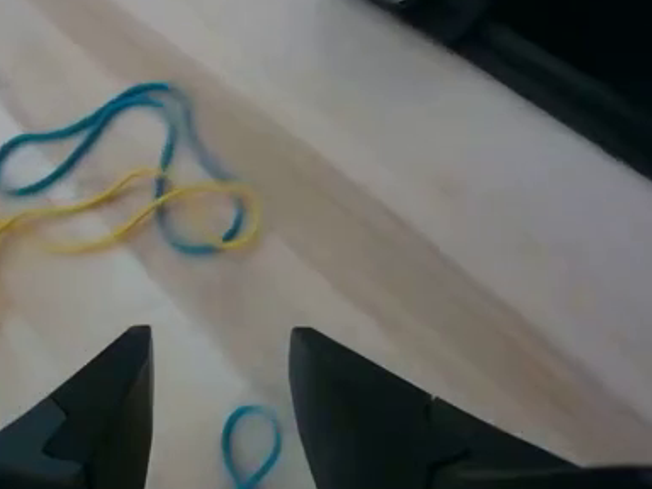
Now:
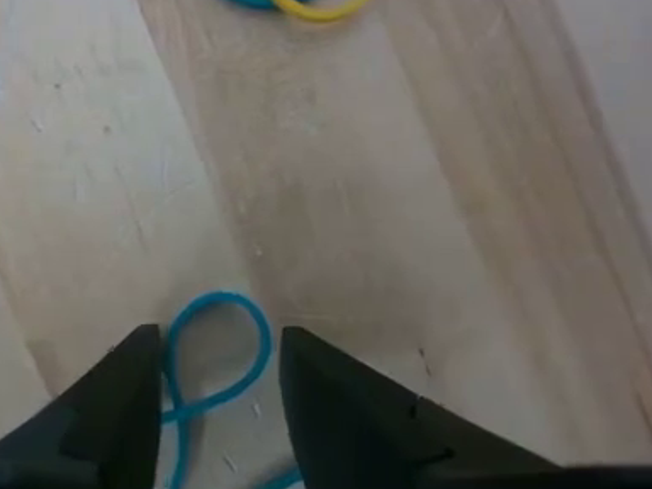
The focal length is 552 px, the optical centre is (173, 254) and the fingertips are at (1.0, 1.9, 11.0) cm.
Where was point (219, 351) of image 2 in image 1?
[253, 444]
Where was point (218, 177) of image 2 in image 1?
[215, 340]
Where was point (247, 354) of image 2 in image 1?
[268, 445]
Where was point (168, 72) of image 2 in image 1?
[173, 299]
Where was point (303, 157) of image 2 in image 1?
[255, 312]
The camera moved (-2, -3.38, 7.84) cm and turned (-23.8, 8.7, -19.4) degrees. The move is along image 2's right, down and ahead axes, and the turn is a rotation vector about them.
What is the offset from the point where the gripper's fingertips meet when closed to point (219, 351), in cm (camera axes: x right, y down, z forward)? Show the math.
In image 1: (253, 444)
Lens distortion: small
Corrected for the turn = (253, 444) rotated by (23.8, -8.7, 19.4) degrees = (141, 212)
Parallax in y = 212 - 351 = -139 px
Pixels from centre = 212 - 254 = -42 px
Depth = (focal length · move down - pixels from centre · move ahead) / parallax = (552 · (-3.38) - (-42) · 7.84) / (-139) = (-1865.76 - (-329.28)) / (-139) = -1536.48 / (-139) = 11.1 cm
Right of the camera = (x - centre x) · depth / focal length = (219 - 173) · 11.1 / 552 = 0.9 cm
Down from the camera = (y - centre y) · depth / focal length = (351 - 254) · 11.1 / 552 = 2.0 cm
Offset = (right, down, depth) - fingertips = (0.9, 2.0, 11.1) - (1.0, 1.9, 11.0) = (-0.1, 0.1, 0.1) cm
If I closed now, would that point be between the fingertips? yes
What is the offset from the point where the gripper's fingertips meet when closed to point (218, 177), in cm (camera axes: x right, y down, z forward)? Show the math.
In image 1: (215, 340)
Lens distortion: small
Corrected for the turn = (215, 340) rotated by (23.8, -8.7, 19.4) degrees = (139, 106)
Parallax in x = 139 - 218 = -79 px
Pixels from centre = 139 - 173 = -34 px
Depth = (focal length · move right - pixels from centre · move ahead) / parallax = (552 · (-2) - (-34) · 7.84) / (-79) = (-1104 - (-266.56)) / (-79) = -837.44 / (-79) = 10.6 cm
Right of the camera = (x - centre x) · depth / focal length = (218 - 173) · 10.6 / 552 = 0.9 cm
Down from the camera = (y - centre y) · depth / focal length = (177 - 254) · 10.6 / 552 = -1.5 cm
Offset = (right, down, depth) - fingertips = (0.9, -1.5, 10.6) - (1.0, 1.9, 11.0) = (-0.1, -3.4, -0.4) cm
If I closed now, would that point be between the fingertips? no
